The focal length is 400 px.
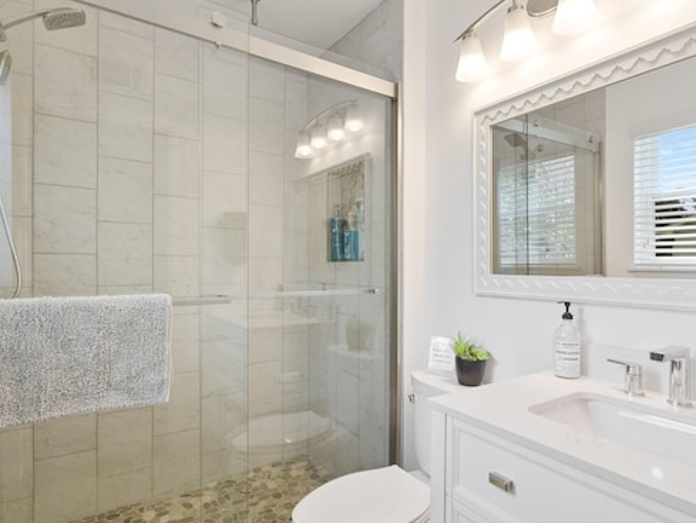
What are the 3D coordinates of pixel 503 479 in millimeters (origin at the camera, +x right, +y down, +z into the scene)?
(333, 465, 831)

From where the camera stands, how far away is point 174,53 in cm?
147

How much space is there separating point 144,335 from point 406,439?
1.23m

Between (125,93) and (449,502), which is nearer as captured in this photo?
(449,502)

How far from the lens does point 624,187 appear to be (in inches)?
43.8

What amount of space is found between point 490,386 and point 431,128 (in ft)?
4.04

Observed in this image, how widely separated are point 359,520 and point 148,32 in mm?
1698

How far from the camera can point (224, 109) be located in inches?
60.5

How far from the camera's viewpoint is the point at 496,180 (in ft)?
5.02

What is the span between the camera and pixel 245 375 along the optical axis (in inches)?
64.4

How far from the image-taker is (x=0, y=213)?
1.34m

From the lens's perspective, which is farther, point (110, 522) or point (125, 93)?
point (110, 522)

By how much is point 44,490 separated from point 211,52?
1816 mm

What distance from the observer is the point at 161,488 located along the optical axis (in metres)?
1.79

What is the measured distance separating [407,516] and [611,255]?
998mm

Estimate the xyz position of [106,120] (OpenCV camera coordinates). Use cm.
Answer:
(-81, -47, 145)

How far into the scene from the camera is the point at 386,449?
1904 mm

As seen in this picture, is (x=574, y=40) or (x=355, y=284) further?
(x=355, y=284)

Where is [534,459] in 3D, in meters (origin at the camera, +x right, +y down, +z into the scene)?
(0.37, 0.39, 0.77)

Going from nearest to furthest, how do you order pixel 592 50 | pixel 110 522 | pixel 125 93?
pixel 592 50
pixel 125 93
pixel 110 522

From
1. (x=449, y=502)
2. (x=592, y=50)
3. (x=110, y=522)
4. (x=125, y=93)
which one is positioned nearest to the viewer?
(x=449, y=502)

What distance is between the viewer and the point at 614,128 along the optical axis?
114cm

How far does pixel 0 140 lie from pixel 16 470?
123 cm
